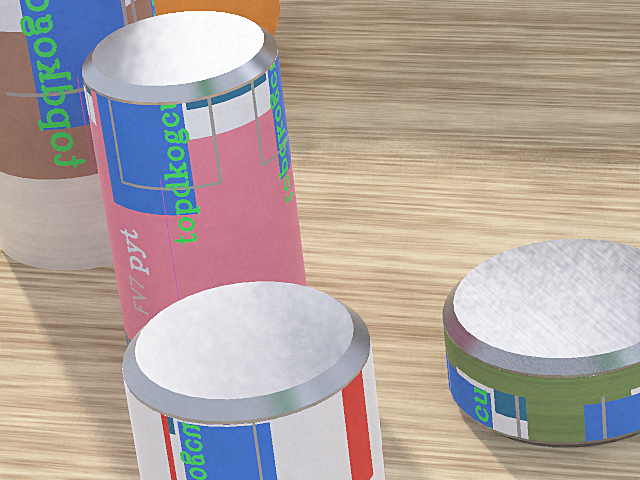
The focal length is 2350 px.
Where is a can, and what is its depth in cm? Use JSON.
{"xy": [192, 159], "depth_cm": 76.7}
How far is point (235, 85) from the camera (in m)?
0.76
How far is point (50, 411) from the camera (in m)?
0.82
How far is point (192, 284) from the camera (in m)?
0.79
